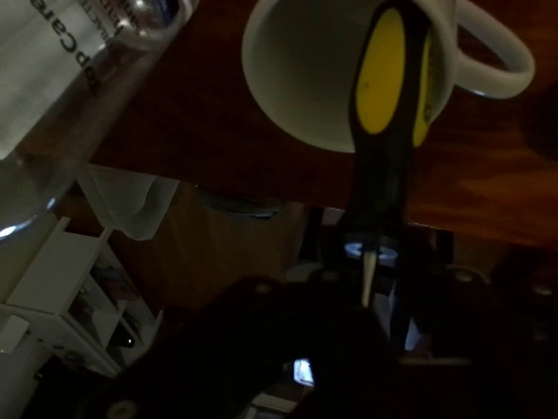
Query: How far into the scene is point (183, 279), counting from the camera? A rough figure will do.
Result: 295 centimeters
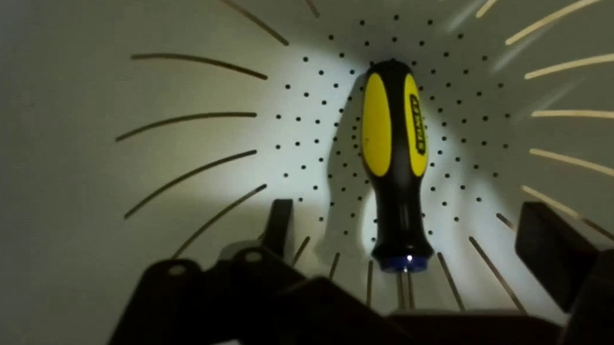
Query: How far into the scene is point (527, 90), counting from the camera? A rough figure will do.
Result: 20 centimeters
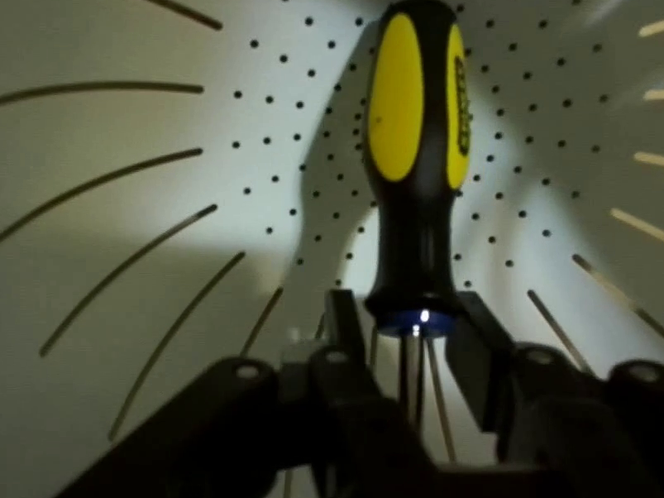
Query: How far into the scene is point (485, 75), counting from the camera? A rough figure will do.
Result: 20 centimeters
